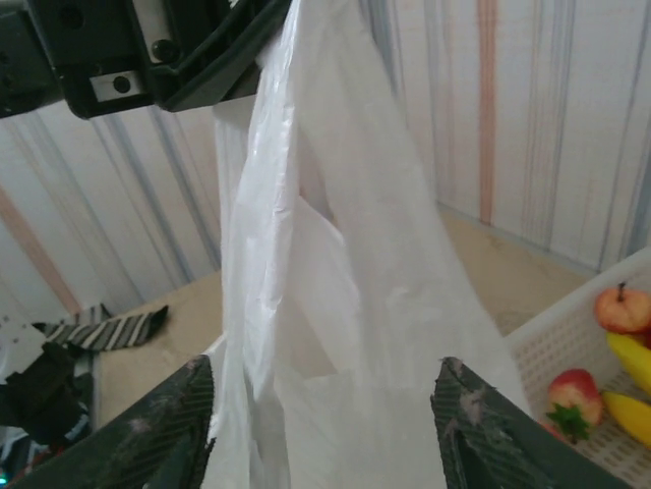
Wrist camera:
What's the camera's distance to point (x=82, y=253)? In millimeters, please. A rough figure will do.
Answer:
781 mm.
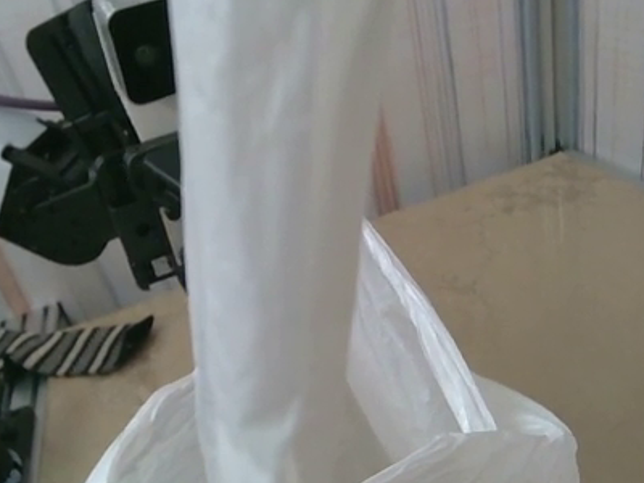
What's the camera's distance to point (x=641, y=205)? In millimeters, please. A rough figure will do.
Answer:
731 mm.
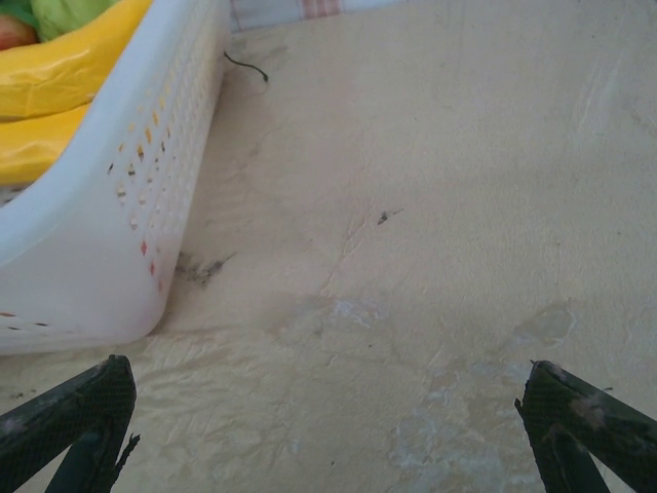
What's the camera's distance to point (x=225, y=81)? In millimeters, please. A rough figure will do.
Answer:
321 mm.
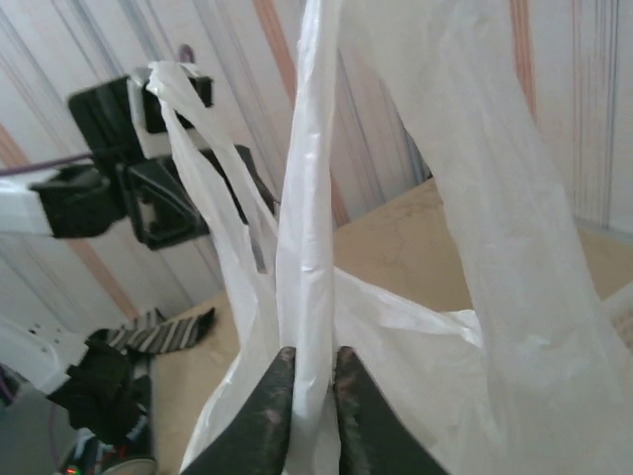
What's the camera's distance to point (x=230, y=71)? In millimeters, please. A rough figure will do.
Answer:
756 mm.
